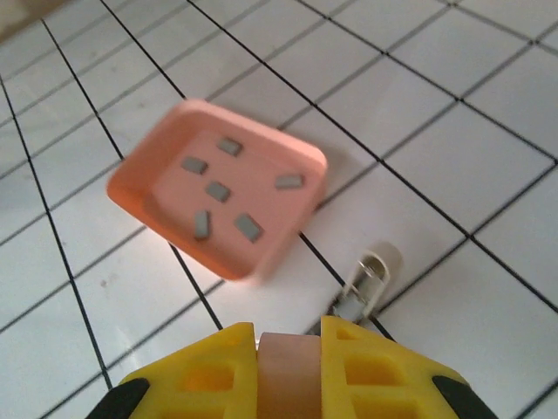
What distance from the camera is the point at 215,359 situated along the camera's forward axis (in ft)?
0.233

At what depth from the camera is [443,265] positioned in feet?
0.862

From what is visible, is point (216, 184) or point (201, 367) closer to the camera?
point (201, 367)

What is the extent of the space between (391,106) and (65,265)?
36.2 centimetres

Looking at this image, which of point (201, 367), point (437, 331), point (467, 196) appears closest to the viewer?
point (201, 367)

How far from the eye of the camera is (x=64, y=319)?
31.6 cm

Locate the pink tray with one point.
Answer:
[255, 258]

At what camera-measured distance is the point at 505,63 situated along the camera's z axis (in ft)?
1.095

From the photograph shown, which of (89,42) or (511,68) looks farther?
(89,42)

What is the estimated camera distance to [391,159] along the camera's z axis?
314mm

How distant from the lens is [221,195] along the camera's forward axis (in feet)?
1.091

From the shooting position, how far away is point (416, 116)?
32.9cm

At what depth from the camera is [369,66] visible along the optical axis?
37.2 centimetres

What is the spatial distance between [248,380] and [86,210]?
36.8 cm

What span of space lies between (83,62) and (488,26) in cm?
53.0

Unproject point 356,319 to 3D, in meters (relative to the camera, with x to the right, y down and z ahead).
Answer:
(0.054, 0.074, 0.241)

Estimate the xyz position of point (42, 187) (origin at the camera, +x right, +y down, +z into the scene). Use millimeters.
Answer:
(-278, -30, 401)

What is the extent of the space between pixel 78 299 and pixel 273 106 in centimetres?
27.5
